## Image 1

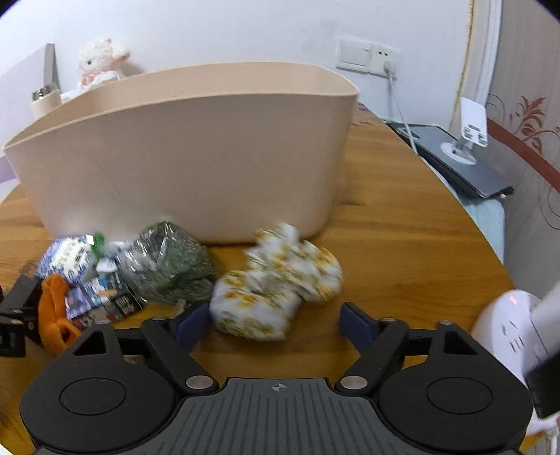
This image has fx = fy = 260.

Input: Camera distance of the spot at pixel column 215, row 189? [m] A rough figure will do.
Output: 0.15
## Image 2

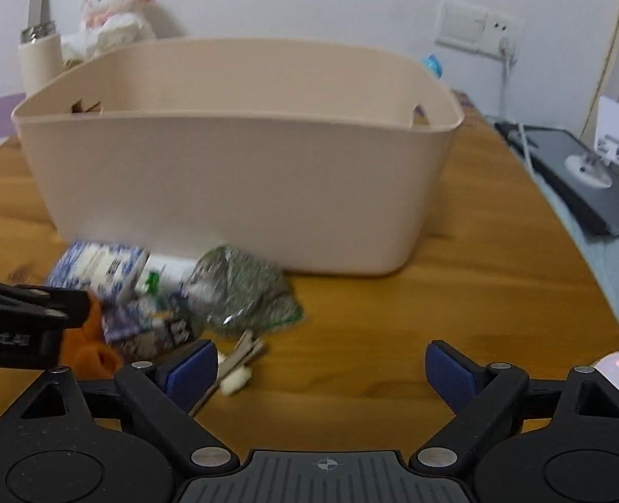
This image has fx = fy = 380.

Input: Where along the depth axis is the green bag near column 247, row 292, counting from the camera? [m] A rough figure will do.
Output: 0.21
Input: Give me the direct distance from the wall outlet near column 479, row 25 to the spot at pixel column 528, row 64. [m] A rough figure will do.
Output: 0.14
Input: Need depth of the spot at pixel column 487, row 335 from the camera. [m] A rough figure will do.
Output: 0.23
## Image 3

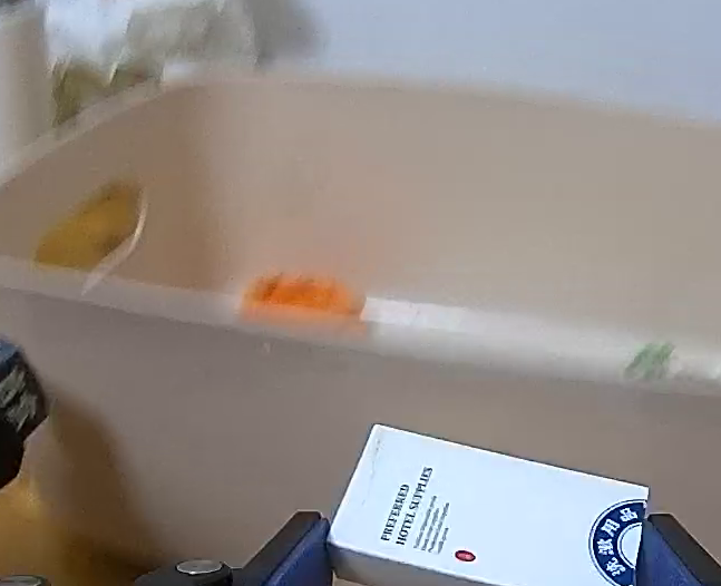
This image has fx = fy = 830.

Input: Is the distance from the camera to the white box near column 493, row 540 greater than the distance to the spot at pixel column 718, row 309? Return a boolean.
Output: False
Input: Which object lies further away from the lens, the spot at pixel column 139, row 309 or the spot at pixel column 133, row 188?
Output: spot at pixel column 133, row 188
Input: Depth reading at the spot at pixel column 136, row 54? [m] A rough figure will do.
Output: 0.60
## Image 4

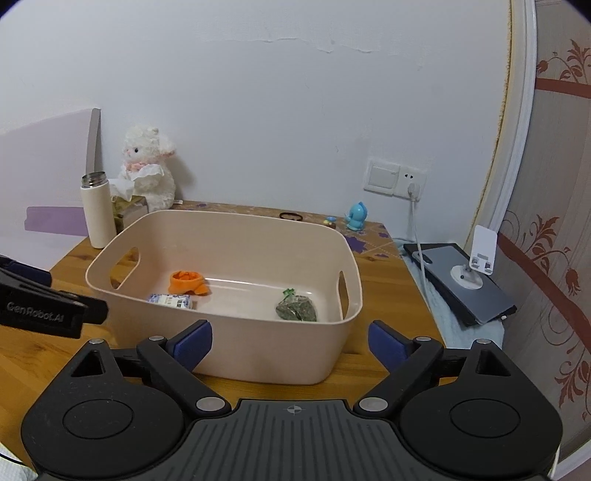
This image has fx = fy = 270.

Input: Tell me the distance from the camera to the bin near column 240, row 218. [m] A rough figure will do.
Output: 0.39
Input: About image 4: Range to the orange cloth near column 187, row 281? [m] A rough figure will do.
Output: 0.39
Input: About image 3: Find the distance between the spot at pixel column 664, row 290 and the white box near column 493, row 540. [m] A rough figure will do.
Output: 0.27
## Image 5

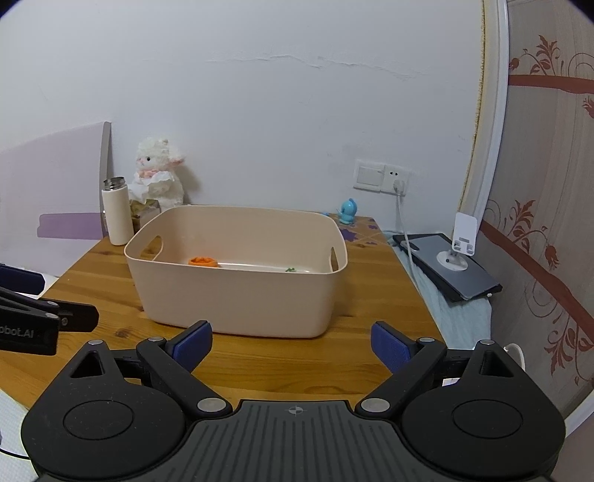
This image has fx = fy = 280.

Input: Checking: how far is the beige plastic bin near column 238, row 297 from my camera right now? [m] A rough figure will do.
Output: 0.32
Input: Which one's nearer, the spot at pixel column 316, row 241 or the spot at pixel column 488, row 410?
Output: spot at pixel column 488, row 410
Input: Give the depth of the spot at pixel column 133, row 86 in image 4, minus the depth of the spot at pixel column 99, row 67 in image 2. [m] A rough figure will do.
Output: 0.26
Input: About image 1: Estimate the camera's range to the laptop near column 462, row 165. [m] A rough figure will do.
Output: 0.46
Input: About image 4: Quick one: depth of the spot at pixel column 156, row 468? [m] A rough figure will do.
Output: 0.03
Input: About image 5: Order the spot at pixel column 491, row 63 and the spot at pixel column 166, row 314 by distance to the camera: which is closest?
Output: spot at pixel column 166, row 314
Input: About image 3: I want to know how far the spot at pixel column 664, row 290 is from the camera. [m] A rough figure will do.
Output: 0.36
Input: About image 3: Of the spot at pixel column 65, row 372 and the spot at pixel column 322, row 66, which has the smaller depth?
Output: spot at pixel column 65, row 372
